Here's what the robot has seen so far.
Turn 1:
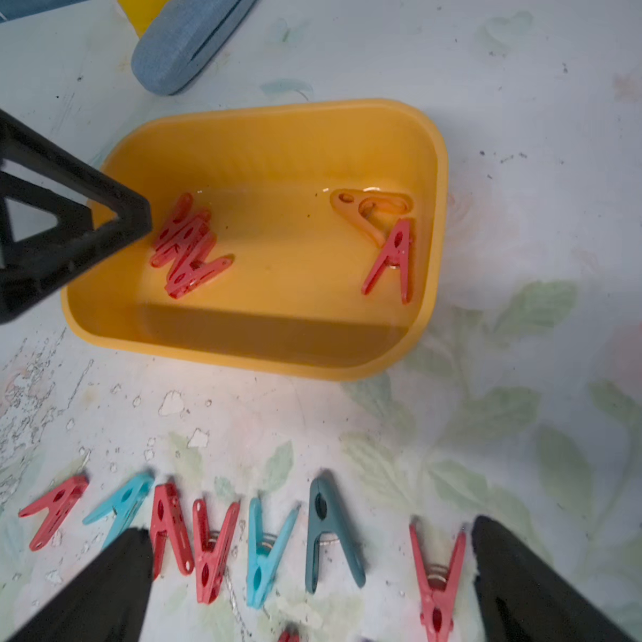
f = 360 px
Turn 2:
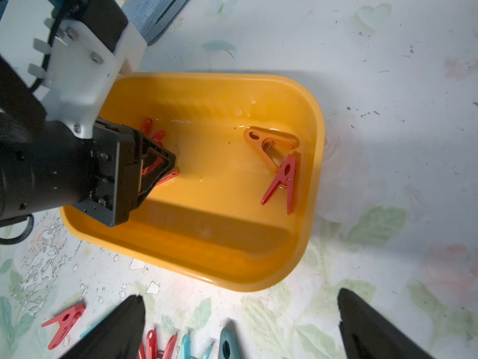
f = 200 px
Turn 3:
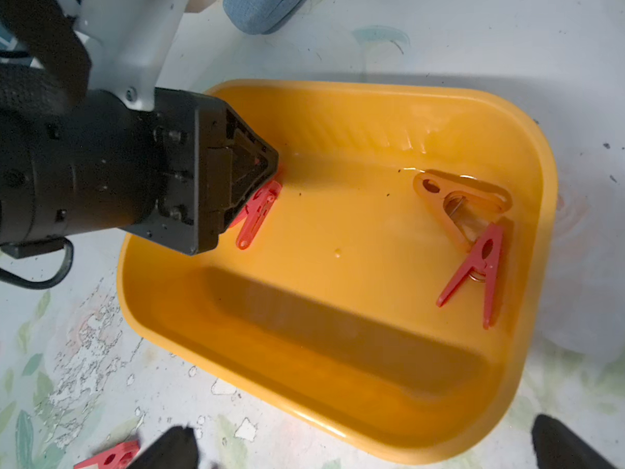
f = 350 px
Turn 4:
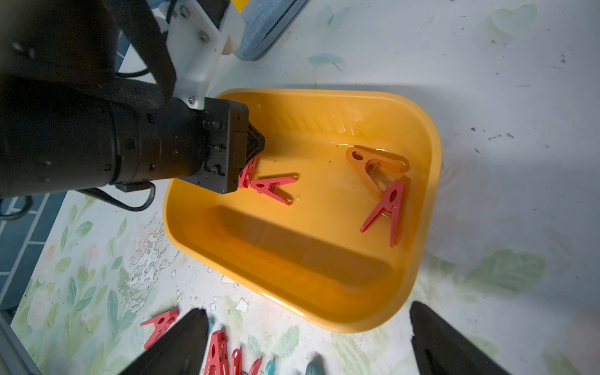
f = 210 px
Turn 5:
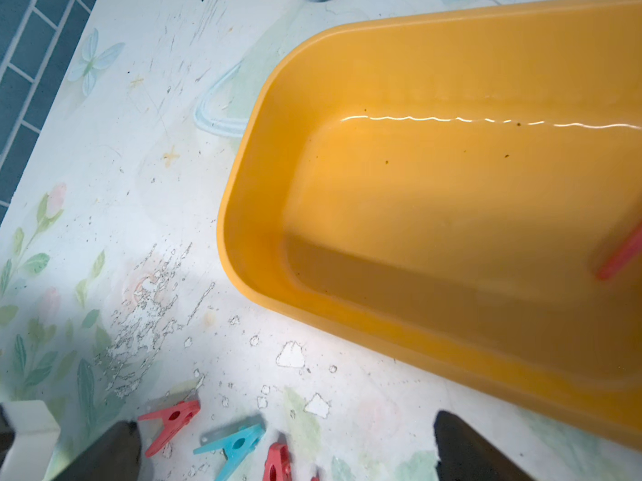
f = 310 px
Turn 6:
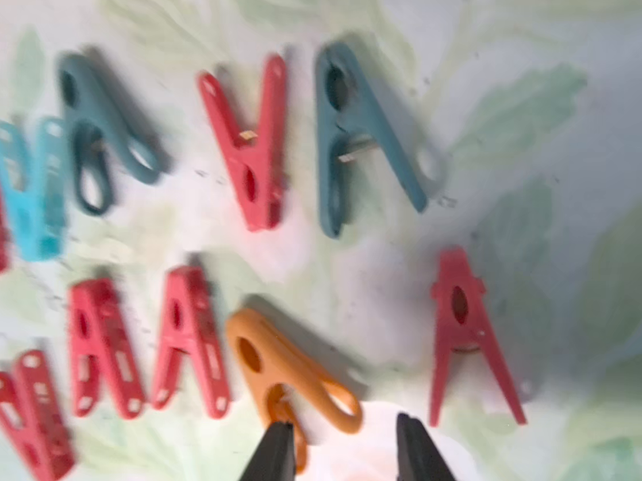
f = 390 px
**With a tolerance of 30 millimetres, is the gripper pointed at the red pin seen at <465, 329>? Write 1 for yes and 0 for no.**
0

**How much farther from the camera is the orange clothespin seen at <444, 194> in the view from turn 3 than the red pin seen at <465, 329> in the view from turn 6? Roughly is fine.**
99 millimetres

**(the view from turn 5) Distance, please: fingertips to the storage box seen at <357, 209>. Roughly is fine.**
about 161 millimetres

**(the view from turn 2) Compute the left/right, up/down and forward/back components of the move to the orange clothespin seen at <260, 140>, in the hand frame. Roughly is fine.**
right by 26 millimetres / up by 30 millimetres / forward by 157 millimetres

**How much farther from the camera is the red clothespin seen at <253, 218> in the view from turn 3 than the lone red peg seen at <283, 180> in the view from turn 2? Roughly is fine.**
67 millimetres

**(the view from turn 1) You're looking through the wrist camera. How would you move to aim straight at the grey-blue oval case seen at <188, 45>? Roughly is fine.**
left by 110 millimetres / up by 162 millimetres

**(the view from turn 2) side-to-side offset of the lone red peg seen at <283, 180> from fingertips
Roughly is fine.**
right by 48 millimetres

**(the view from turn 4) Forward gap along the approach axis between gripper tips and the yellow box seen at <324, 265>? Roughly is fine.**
about 98 millimetres

